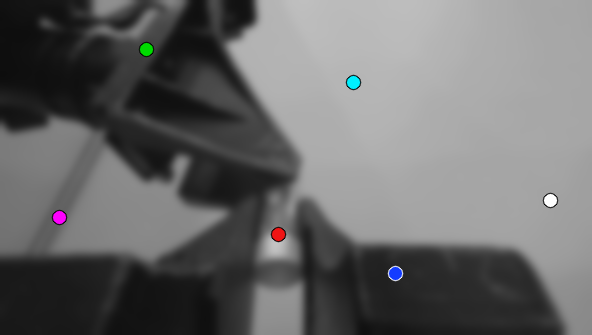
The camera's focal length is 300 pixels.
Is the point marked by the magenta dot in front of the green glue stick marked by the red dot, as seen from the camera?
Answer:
no
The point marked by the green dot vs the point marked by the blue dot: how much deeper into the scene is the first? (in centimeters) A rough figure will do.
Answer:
11cm
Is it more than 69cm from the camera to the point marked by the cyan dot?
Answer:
no
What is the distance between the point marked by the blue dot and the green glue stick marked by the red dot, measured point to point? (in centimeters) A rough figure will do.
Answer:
9cm
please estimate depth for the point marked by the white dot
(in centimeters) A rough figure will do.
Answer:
36cm
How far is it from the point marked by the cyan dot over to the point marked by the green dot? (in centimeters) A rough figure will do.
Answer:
40cm
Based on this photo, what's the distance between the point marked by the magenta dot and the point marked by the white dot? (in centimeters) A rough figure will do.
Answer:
89cm
